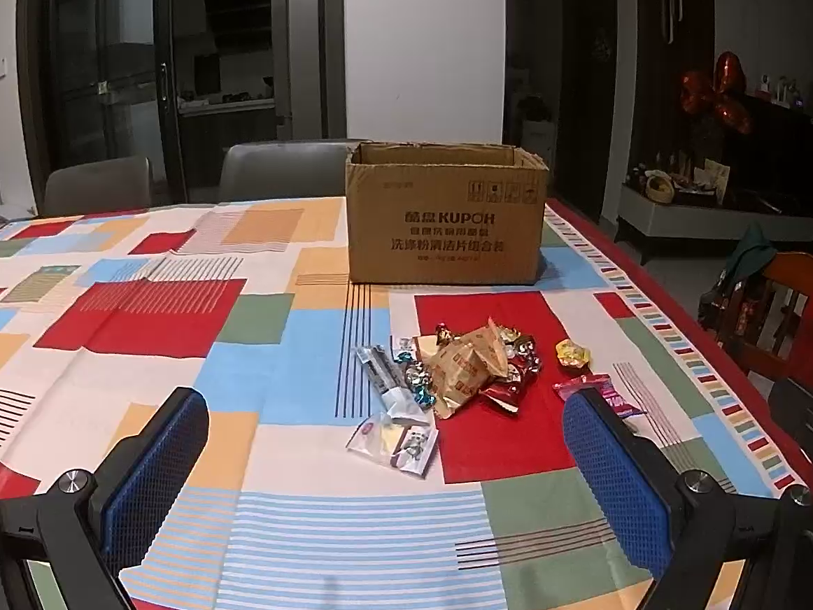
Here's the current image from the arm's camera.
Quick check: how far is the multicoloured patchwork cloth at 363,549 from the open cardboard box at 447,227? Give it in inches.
About 14.1 in.
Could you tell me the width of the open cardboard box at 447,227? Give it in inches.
The open cardboard box at 447,227: about 9.1 in.
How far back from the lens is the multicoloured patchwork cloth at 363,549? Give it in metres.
Looks like 0.224 m.
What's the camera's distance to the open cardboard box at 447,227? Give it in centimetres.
49.3 cm from the camera.
